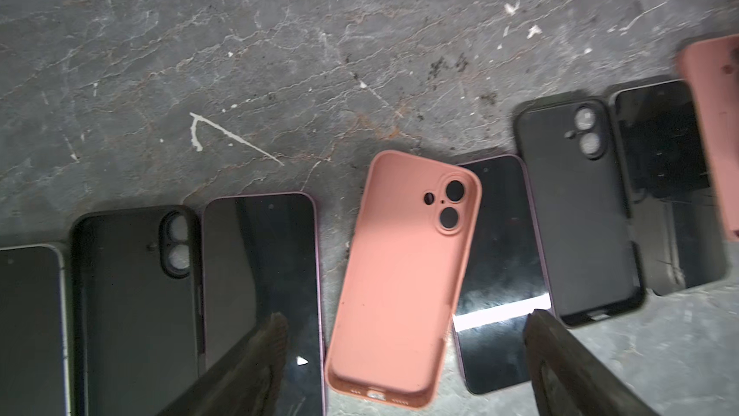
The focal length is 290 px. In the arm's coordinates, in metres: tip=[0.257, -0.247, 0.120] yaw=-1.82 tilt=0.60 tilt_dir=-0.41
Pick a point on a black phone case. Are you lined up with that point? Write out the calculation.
Black phone case: at (139, 332)
Where the gripper would land if it went straight down: (391, 266)
Offset right in the picture ≈ -0.158 m
Offset up in the picture ≈ -0.034 m
Picture right, in the arm's axes = (cos(yaw), sin(yaw)) = (cos(-1.82), sin(-1.82)) = (-0.247, -0.969)
Picture up, in the arm's axes = (-sin(yaw), cos(yaw)) = (0.969, -0.247)
Move = offset right × picture right + offset up × picture up = -0.158 × (-0.247, -0.969) + (-0.034) × (0.969, -0.247) = (0.006, 0.161) m
Goal = tip + move = (0.257, -0.247) + (0.006, 0.161) = (0.263, -0.086) m
Distance to move = √(0.006² + 0.161²) = 0.161 m
Lined up (within 0.02 m)? 0.161 ≥ 0.02, so no
